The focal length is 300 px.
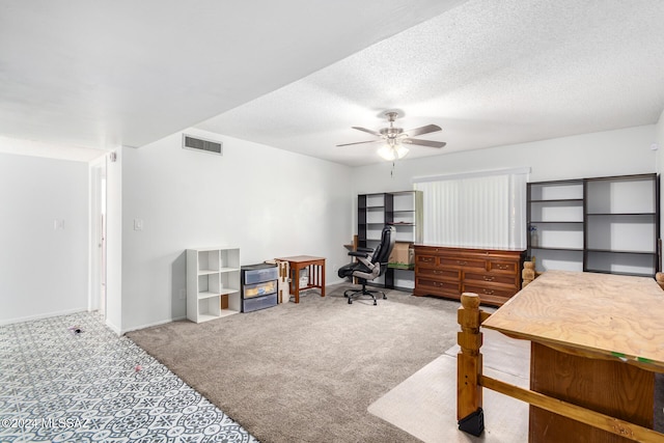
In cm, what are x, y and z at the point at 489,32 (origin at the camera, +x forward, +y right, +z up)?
(192, 100, 120)

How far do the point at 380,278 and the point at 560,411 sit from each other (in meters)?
4.78

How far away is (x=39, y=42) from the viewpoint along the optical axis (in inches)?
55.6

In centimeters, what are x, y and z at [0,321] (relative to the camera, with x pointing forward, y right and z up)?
(363, -397, -119)

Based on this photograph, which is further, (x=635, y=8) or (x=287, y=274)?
(x=287, y=274)

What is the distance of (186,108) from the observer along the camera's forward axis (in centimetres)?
228

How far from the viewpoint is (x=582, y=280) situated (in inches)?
92.1

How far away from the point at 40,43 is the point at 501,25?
2464 mm

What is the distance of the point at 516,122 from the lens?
3689mm

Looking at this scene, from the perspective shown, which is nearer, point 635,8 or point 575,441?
point 575,441

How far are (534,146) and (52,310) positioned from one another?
23.4ft

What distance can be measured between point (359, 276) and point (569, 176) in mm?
3314

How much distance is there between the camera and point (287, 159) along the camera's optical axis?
5.31m

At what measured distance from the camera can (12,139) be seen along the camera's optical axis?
142 inches

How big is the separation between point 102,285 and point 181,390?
9.53 ft

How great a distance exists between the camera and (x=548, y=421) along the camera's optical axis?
1.49 meters

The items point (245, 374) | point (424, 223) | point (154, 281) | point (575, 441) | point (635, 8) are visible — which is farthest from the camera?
point (424, 223)

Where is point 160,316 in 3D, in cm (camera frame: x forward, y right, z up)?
(374, -212, -118)

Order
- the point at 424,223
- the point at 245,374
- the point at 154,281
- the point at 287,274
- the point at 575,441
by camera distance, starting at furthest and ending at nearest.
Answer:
the point at 424,223 → the point at 287,274 → the point at 154,281 → the point at 245,374 → the point at 575,441

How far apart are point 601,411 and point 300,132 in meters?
3.84

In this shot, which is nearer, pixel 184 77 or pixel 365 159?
pixel 184 77

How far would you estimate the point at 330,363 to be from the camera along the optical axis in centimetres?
268

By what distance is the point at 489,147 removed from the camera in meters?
4.94
